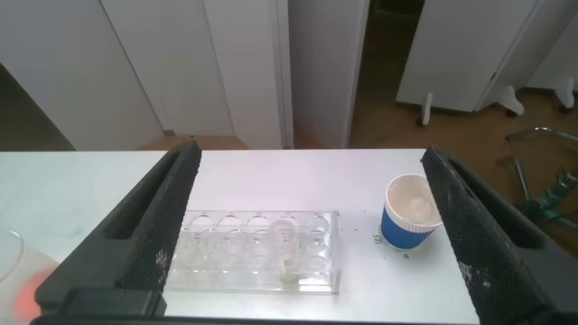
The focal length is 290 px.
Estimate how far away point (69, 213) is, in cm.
47.6
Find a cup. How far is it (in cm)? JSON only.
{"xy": [410, 218], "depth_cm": 34.3}
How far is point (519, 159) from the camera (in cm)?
138.3
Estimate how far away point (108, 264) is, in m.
0.069
